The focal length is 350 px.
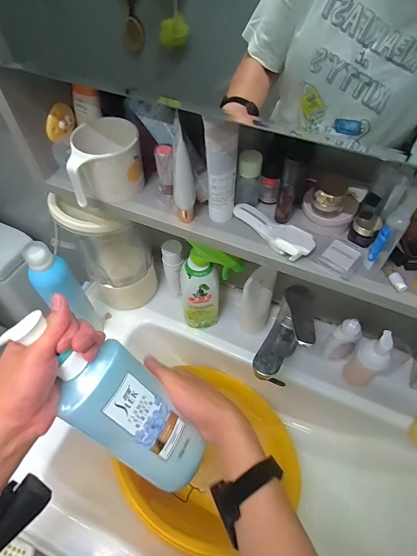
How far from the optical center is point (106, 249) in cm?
62.4

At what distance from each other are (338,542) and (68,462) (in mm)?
462

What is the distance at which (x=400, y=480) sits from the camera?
55.0cm

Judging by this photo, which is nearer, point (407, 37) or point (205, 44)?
point (407, 37)

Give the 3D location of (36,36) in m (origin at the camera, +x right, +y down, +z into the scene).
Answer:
(-0.880, -1.230, 1.787)

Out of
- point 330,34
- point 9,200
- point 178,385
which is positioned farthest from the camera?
point 9,200

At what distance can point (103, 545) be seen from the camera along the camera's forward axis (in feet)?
1.632

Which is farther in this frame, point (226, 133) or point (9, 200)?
point (9, 200)

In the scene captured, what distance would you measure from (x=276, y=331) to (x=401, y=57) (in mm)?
459

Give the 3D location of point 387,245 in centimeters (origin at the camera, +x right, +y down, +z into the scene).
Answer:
(16.8, -3.1, 32.9)

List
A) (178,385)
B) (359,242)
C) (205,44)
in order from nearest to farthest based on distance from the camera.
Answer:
(359,242) < (178,385) < (205,44)

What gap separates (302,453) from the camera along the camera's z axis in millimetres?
621

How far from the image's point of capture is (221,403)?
0.407 m

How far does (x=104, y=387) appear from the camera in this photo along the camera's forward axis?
33.9cm

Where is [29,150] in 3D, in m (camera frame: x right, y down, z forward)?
(-0.215, -0.153, 0.421)

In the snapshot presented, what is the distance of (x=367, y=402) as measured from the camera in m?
0.601

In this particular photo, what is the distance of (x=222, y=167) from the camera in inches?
13.96

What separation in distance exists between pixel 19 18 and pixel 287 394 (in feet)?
7.148

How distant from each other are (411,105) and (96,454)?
80.0 centimetres

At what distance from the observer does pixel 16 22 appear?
176.6 cm

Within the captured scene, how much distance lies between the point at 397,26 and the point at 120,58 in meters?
1.684

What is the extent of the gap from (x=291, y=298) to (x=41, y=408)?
34.9cm

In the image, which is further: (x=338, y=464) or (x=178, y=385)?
(x=338, y=464)
